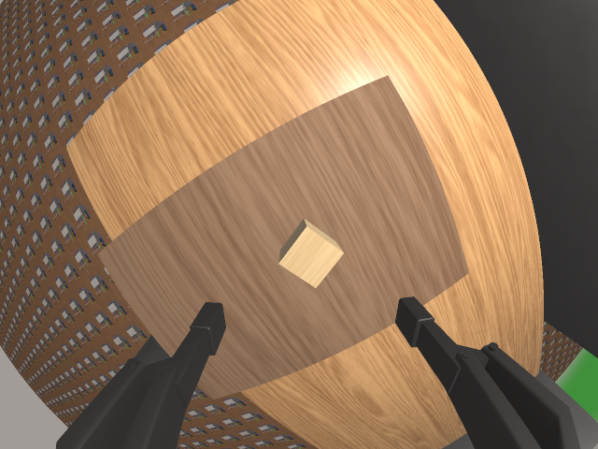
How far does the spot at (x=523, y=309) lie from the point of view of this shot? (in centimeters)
32.5

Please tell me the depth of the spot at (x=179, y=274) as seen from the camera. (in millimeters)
279

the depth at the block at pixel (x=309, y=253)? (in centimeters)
23.4

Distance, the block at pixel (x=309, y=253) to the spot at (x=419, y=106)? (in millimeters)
216

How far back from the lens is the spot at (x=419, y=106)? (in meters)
0.253

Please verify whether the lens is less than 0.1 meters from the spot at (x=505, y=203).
Nope.

